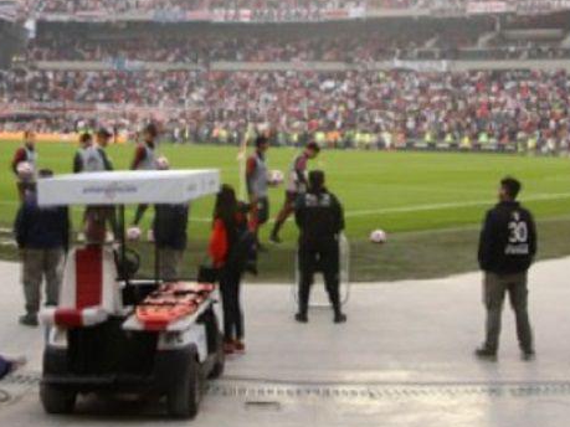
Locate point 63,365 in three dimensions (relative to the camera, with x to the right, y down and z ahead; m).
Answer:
(-1.66, 1.13, 9.56)

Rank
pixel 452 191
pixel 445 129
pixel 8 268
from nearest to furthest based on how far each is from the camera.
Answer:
pixel 8 268, pixel 452 191, pixel 445 129

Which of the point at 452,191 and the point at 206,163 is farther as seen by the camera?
the point at 206,163

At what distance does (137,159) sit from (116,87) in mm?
58675

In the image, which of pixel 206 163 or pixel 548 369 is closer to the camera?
pixel 548 369

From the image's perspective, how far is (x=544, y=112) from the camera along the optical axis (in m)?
62.4

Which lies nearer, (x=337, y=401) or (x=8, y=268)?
(x=337, y=401)

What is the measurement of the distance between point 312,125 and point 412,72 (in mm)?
8772

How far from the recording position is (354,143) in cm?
6178

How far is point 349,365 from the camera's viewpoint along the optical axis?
11.8 m

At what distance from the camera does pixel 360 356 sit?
12.2 meters

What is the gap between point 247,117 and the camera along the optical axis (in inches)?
2704

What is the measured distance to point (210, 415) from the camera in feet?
32.1

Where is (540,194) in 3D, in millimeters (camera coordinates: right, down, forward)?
(6726, -514, 33247)

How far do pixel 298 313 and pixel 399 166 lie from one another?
98.0ft

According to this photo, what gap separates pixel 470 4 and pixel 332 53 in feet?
32.5

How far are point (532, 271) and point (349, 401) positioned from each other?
8992 mm

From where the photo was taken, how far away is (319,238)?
1389 cm

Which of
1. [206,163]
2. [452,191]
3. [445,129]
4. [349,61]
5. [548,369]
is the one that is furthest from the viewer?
[349,61]

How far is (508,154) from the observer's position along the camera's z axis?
2192 inches

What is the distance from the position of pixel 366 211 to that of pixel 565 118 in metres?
35.5

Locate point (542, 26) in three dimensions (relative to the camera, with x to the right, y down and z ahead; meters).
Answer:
(15.12, -10.99, 73.73)

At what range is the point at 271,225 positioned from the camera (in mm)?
24443
